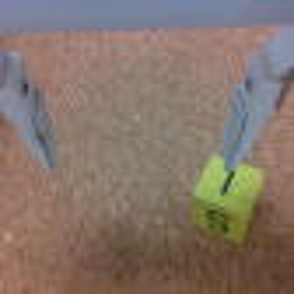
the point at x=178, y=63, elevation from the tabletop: 0.0 inches
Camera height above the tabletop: 8.9 inches
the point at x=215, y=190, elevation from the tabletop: 1.4 inches
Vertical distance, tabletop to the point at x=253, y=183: 1.4 inches
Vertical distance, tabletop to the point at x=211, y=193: 1.4 inches
